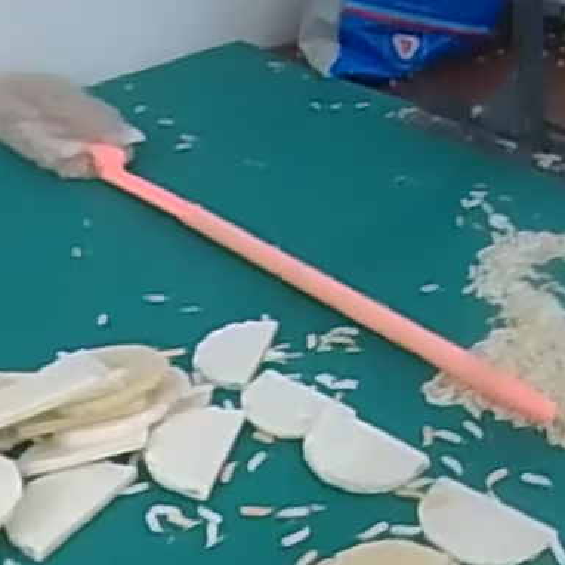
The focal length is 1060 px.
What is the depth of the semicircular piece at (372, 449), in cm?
57.4
